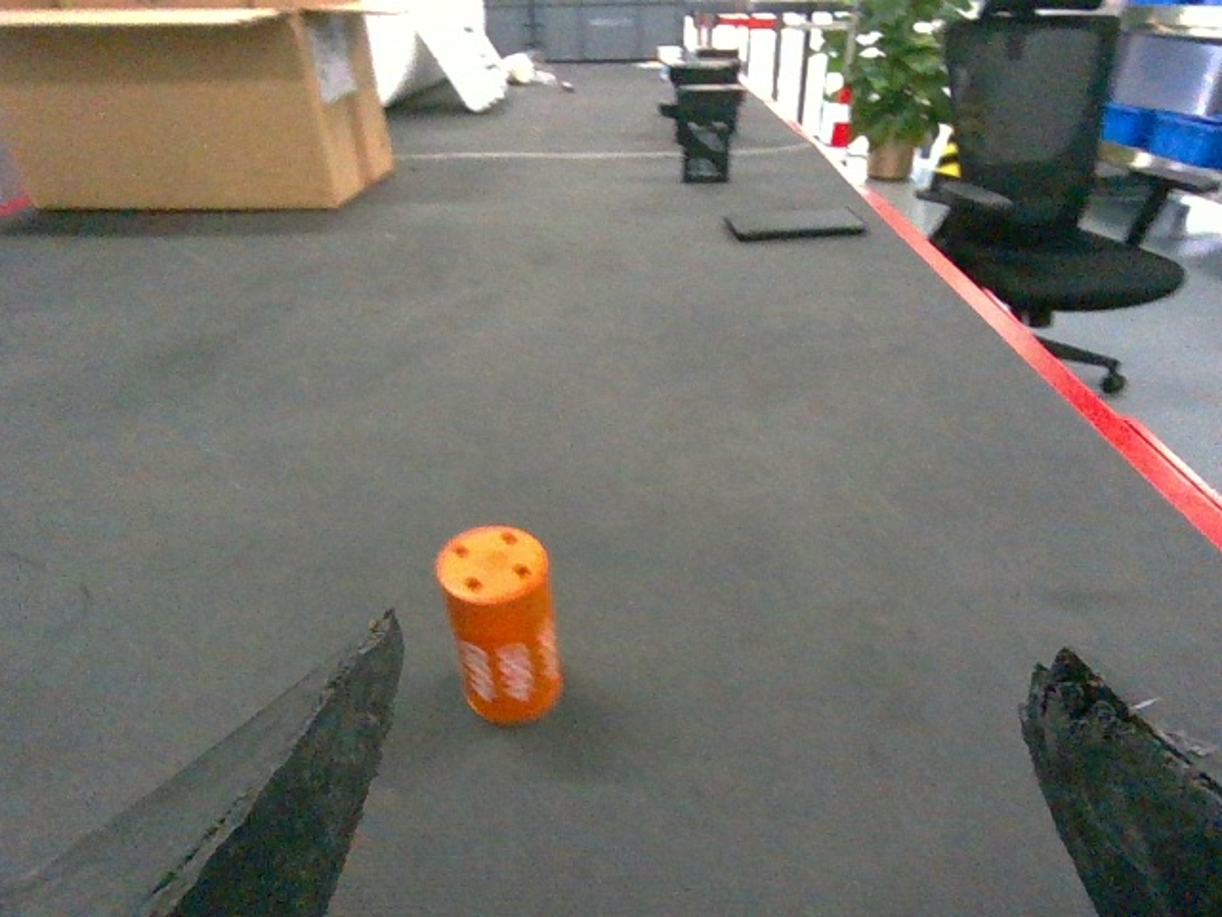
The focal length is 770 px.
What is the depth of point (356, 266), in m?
0.892
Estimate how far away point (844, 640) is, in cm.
38.8
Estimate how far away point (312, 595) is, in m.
0.420
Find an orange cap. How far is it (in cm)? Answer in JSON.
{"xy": [503, 625], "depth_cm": 31.0}
